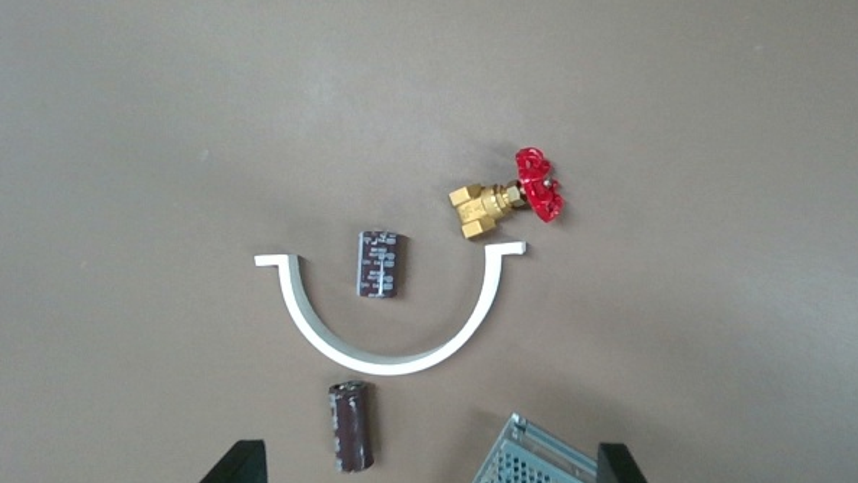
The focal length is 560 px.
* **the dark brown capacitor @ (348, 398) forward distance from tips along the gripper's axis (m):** 0.24
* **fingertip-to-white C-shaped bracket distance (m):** 0.25
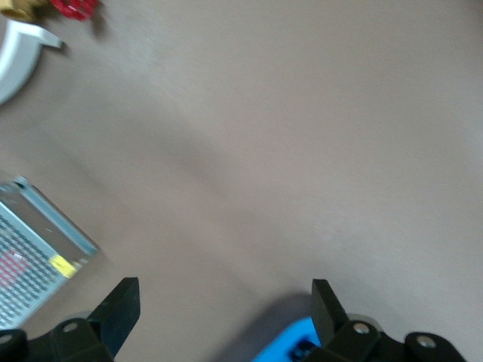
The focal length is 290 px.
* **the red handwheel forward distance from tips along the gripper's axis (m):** 0.09
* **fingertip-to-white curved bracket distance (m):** 0.26
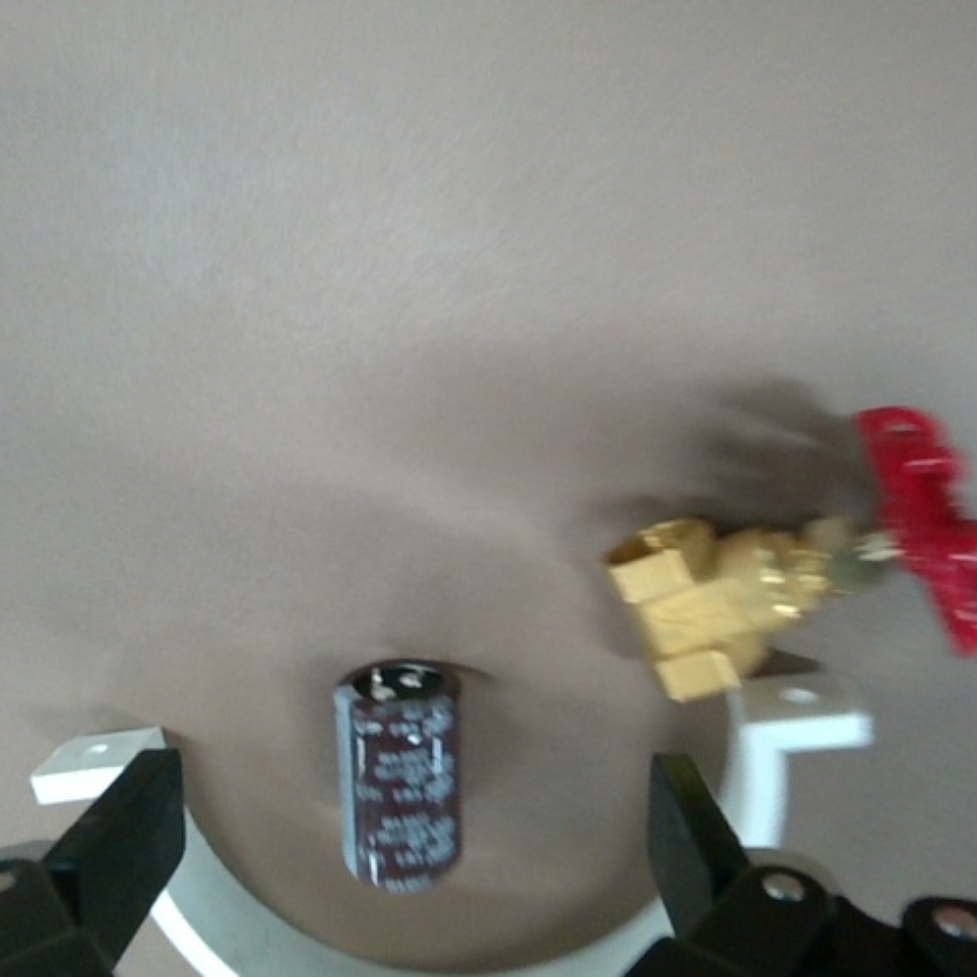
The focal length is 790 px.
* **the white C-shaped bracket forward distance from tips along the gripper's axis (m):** 0.04
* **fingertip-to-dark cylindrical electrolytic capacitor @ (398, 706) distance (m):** 0.02
